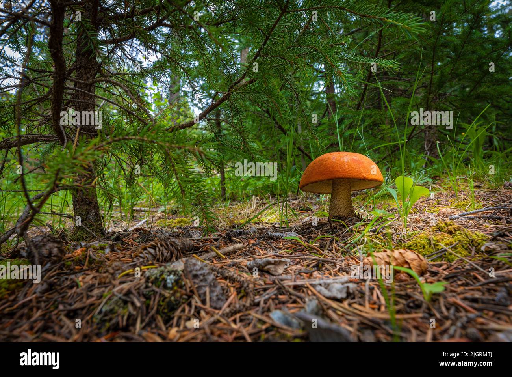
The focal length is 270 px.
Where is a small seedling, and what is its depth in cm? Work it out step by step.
Position in the image: (406, 196)
Endpoints: (404, 228), (409, 177)
Size in the image = sqrt((409 - 404)**2 + (228 - 177)**2) = 51 px
True size ~ 7.4 cm
Depth = focal length * true size / size in the image = 270 * 7.4 / 51 = 39.2 cm
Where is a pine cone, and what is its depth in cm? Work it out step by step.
Position in the image: (399, 260)
Endpoints: (365, 258), (428, 264)
Size in the image = sqrt((428 - 365)**2 + (264 - 258)**2) = 63 px
True size ~ 6.5 cm
Depth = focal length * true size / size in the image = 270 * 6.5 / 63 = 27.9 cm
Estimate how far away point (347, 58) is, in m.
0.344
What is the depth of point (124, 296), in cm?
22.7
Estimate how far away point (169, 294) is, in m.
0.234
